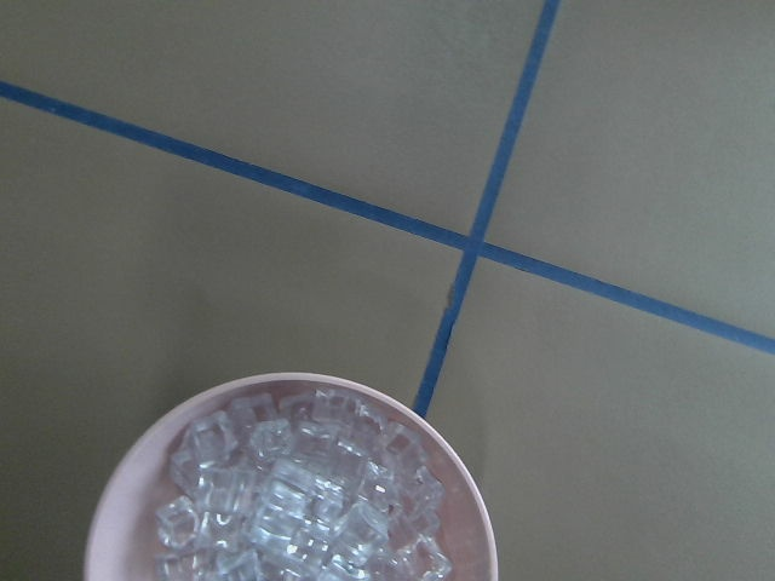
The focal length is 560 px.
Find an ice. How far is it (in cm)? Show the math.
Location: (178, 519)
Edge pixels: (168, 505), (187, 544)
Size in the image = sqrt((187 - 168)^2 + (544 - 505)^2) = 43 px
Real size: about 2.5 cm
Distance from the camera = focal length * real size / size in the image = 560 * 2.5 / 43 = 32.6 cm
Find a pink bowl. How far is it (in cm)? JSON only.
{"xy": [122, 545], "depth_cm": 29.7}
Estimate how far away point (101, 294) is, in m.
0.368
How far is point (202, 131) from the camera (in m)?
0.371
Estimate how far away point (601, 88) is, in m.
0.383
